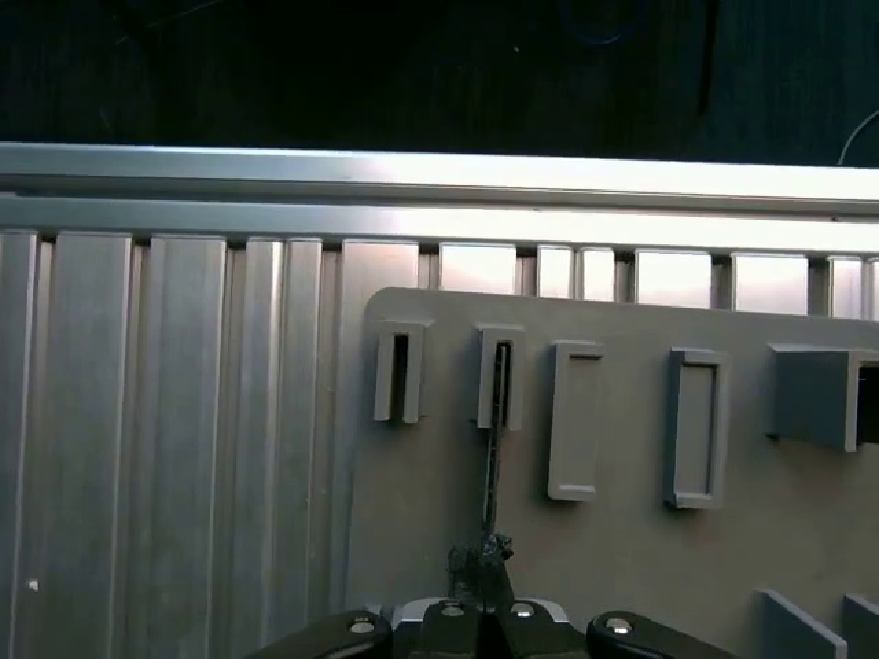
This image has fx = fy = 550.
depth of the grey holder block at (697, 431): 0.202 m
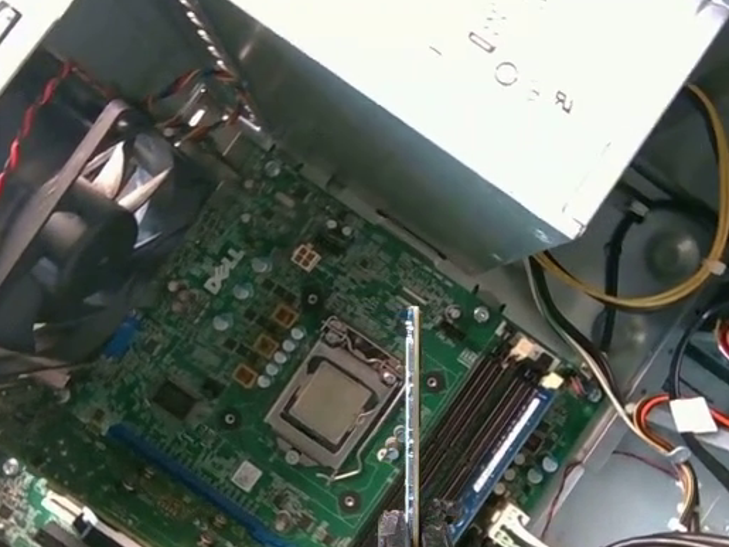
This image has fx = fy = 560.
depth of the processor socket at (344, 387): 0.287 m
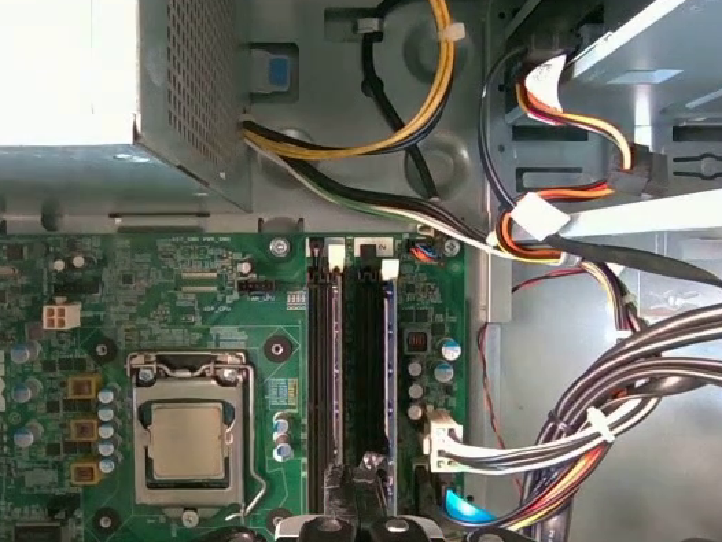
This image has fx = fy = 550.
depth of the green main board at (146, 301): 0.233 m
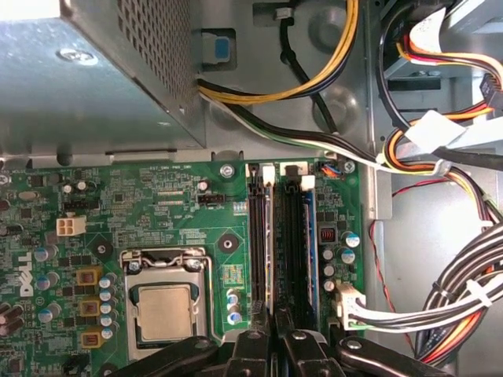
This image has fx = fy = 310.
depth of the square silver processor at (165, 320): 0.181 m
